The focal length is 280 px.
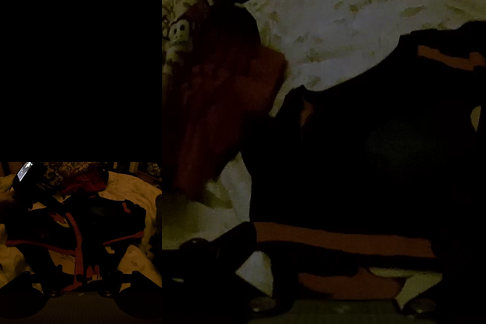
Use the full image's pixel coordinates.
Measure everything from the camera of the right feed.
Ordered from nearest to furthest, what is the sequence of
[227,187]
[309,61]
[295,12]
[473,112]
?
[473,112]
[227,187]
[309,61]
[295,12]

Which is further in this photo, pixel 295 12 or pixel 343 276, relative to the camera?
pixel 295 12

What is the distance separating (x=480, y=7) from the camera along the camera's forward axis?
337 mm

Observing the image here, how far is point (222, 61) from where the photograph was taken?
40.0 cm

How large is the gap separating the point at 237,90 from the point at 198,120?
0.249 feet

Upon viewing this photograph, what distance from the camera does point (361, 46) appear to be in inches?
16.40

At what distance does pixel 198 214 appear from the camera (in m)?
0.35

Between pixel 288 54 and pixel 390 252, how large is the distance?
0.45 meters

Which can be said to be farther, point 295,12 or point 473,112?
point 295,12

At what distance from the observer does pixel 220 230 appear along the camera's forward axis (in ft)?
1.03

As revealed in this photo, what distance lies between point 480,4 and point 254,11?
649 millimetres

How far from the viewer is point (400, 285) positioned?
0.599ft

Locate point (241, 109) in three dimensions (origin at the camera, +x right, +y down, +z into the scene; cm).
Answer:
(-12.5, -7.8, 39.4)

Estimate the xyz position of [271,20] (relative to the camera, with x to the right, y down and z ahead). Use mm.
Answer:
(-150, -388, 670)

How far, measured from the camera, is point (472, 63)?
270mm

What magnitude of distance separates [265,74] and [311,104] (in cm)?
14.4

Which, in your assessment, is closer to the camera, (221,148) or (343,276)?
(343,276)

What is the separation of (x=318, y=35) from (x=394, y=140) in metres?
0.35

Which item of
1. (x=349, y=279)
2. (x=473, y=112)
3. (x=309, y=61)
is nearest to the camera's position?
(x=349, y=279)

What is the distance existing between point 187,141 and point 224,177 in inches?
3.29

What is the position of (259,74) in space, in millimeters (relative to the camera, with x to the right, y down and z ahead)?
(-111, -149, 437)

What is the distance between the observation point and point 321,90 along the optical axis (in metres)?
0.38

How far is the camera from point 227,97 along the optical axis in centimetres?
38.4
